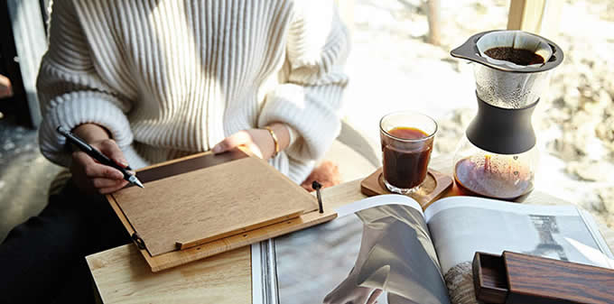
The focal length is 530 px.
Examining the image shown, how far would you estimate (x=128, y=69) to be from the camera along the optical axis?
102 cm

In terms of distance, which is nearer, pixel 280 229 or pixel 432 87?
pixel 280 229

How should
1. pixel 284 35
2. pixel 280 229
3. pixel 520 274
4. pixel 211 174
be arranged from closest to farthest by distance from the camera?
pixel 520 274 → pixel 280 229 → pixel 211 174 → pixel 284 35

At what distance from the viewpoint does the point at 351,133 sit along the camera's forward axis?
4.41 ft

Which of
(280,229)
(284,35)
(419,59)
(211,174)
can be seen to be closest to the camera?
(280,229)

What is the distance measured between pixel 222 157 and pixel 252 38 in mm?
286

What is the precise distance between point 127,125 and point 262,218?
1.75 feet

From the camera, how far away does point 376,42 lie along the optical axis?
1573 millimetres

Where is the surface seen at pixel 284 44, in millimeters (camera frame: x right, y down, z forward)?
(-44, -214, 1048)

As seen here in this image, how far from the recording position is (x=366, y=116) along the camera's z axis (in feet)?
5.58

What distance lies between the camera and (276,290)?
57 cm

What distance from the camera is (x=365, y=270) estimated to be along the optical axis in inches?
22.6

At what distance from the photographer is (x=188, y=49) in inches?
39.6

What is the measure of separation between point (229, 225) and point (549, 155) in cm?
89

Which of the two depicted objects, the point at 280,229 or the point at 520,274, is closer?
the point at 520,274

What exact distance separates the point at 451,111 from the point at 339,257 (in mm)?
924

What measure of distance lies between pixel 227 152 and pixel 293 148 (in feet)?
1.04

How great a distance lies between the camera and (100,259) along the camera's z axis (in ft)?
2.06

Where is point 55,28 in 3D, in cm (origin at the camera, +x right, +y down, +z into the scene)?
(-47, -23, 99)

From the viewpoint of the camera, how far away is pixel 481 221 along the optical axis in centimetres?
65

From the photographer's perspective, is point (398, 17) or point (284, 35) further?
point (398, 17)

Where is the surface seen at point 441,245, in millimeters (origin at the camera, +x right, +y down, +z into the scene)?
(161, 112, 628)

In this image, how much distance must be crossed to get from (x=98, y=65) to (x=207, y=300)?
1.97 feet
